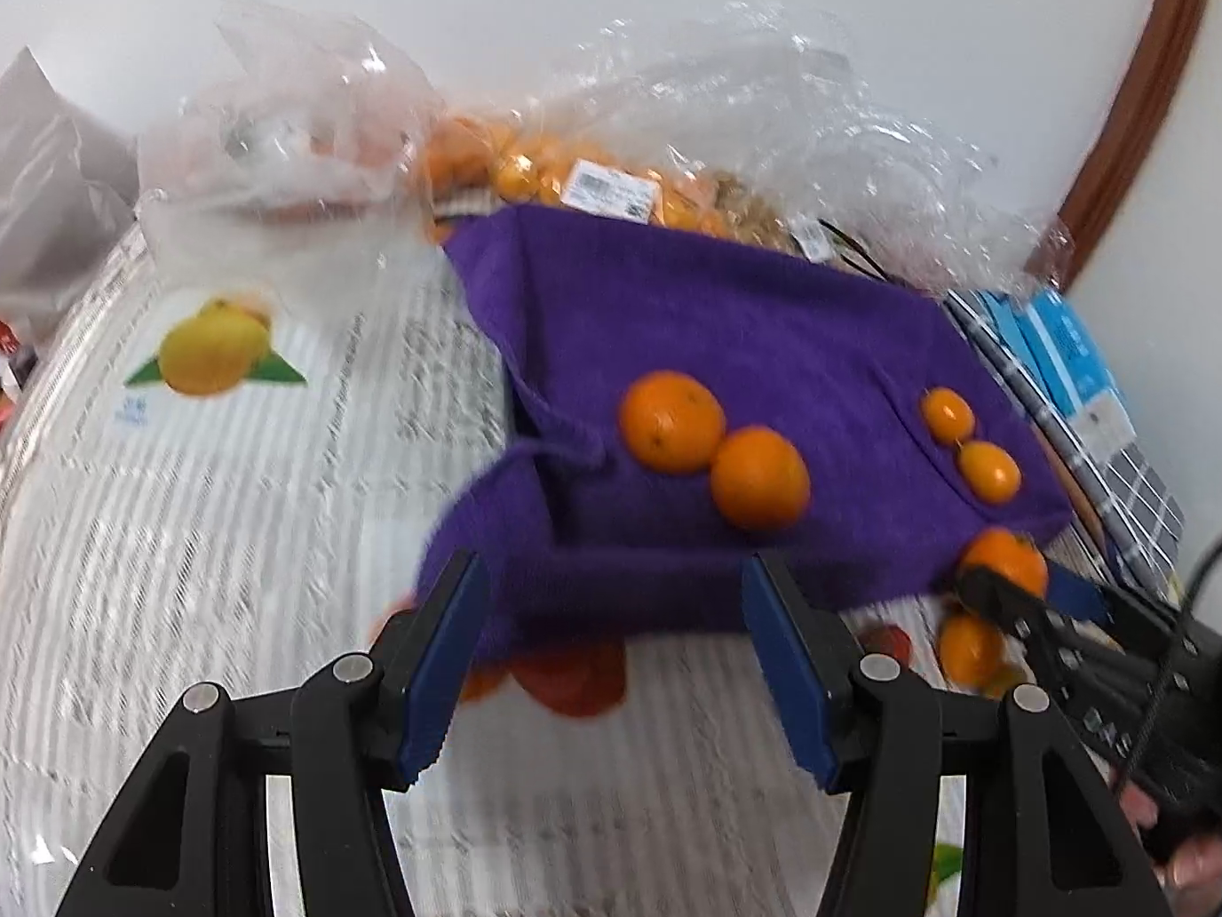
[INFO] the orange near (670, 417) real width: 40 millimeters.
